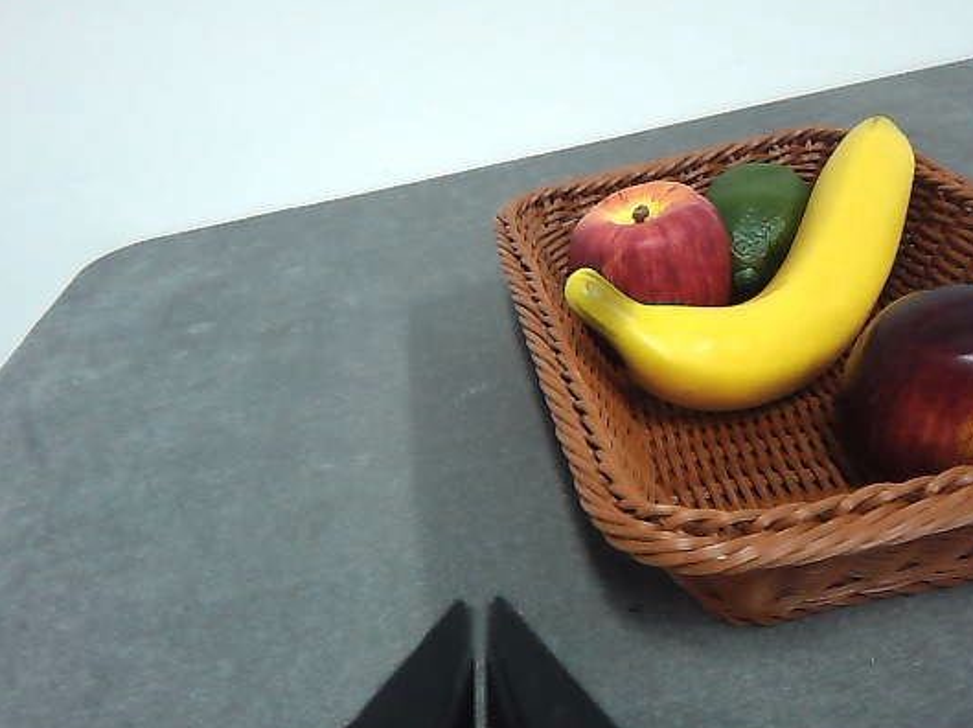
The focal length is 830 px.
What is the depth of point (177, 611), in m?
0.31
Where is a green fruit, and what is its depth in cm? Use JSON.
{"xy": [758, 197], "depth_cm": 37.8}
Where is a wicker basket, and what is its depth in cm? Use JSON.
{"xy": [755, 464], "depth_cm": 30.8}
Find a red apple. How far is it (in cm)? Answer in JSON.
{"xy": [653, 238], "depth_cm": 33.5}
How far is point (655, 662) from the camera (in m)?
0.25
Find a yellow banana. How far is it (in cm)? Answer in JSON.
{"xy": [747, 353], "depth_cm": 30.7}
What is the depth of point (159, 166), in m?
0.67
